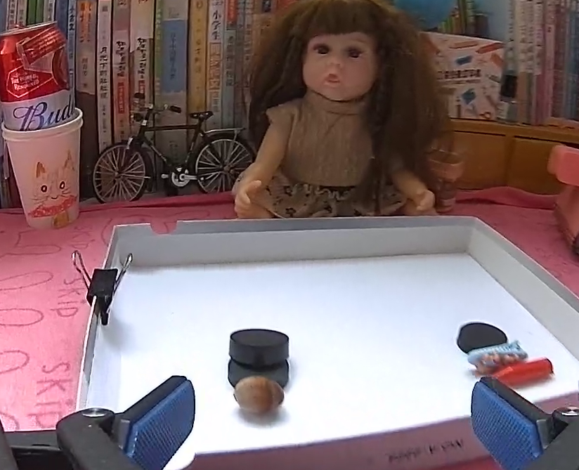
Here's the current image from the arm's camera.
- The point at (370,348) is it farther from camera than the point at (239,190)?
= no
- The point at (495,170) is it farther from camera than the point at (135,112)?
= yes
- The point at (60,102) is it farther from camera than the point at (537,271)?
= yes
- Estimate the distance between the camera and the point at (220,340). Report lengths in millimeters. Roughly is fine. Digits only.
= 312
- Taking depth into account, what's the distance between the point at (60,102) and the point at (537,271)? Report lengths in millimeters. Roughly is fine. Digits only.
= 414
